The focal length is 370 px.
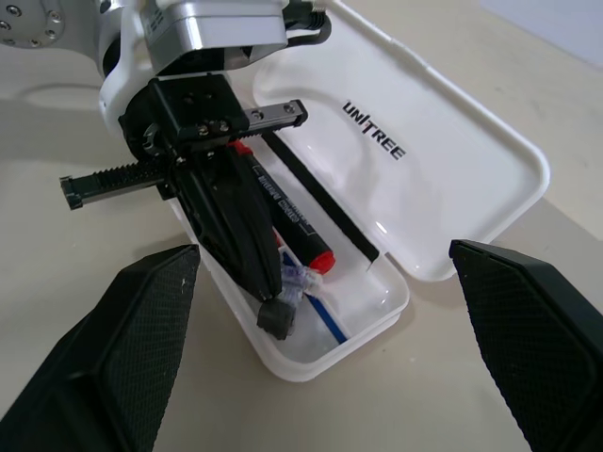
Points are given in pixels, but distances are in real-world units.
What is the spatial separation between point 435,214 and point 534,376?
16.6cm

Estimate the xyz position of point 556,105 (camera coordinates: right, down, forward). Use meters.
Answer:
(0.296, -0.137, 0.417)

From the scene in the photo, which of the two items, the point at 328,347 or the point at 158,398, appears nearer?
the point at 158,398

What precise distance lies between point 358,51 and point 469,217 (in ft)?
0.421

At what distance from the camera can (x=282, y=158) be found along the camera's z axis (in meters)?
0.262

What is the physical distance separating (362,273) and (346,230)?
0.029 meters

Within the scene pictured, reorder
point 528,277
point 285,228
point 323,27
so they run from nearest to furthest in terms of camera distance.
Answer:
1. point 528,277
2. point 323,27
3. point 285,228

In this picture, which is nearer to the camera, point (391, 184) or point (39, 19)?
point (39, 19)

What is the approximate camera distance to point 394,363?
194 mm

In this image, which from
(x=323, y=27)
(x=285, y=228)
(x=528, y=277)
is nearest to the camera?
(x=528, y=277)

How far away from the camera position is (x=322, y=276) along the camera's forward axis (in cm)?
21.8

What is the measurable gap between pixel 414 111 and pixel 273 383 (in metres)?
0.173

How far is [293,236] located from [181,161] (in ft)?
0.269

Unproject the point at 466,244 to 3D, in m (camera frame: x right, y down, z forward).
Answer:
(0.044, 0.005, 0.096)

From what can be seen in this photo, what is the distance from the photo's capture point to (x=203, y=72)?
0.148 m

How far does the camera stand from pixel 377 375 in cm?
18.8

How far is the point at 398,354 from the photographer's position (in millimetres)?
197

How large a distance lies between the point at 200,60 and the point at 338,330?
144 millimetres

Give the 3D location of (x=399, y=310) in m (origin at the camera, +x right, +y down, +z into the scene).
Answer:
(0.058, 0.047, 0.208)

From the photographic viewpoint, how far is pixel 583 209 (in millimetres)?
302

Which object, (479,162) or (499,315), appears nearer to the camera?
(499,315)

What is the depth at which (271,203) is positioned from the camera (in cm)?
22.2

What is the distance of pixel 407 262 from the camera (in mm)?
232
